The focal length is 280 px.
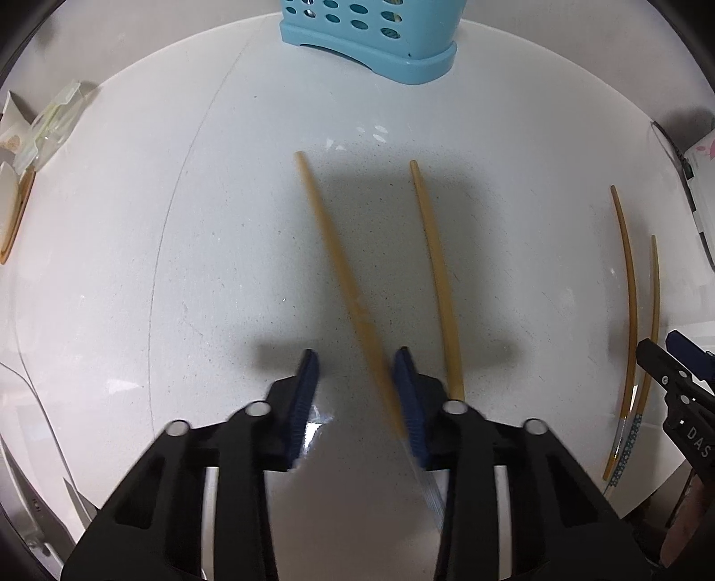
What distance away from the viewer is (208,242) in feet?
0.449

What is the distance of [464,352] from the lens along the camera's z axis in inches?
4.94

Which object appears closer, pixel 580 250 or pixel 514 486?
pixel 514 486

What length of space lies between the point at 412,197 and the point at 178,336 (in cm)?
14.9

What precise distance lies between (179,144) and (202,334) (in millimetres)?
143

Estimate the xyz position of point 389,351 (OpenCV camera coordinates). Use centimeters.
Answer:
(1.6, 2.7, 12.6)

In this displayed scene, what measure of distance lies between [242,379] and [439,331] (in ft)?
0.328

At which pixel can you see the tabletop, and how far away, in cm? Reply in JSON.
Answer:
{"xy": [134, 267], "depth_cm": 13.6}

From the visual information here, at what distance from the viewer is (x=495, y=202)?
0.453 feet

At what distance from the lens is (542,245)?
13.4 centimetres

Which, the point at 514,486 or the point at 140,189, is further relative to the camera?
the point at 140,189

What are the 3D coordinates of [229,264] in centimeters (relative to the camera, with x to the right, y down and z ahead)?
(-6.6, -1.5, 13.4)

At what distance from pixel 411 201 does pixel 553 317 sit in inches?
4.12

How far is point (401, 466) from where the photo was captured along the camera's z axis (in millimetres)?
117

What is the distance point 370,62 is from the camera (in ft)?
0.494

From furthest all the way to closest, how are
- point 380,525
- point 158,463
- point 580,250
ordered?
1. point 580,250
2. point 380,525
3. point 158,463

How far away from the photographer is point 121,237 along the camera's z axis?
0.140 m

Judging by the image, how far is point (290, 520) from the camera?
111 millimetres
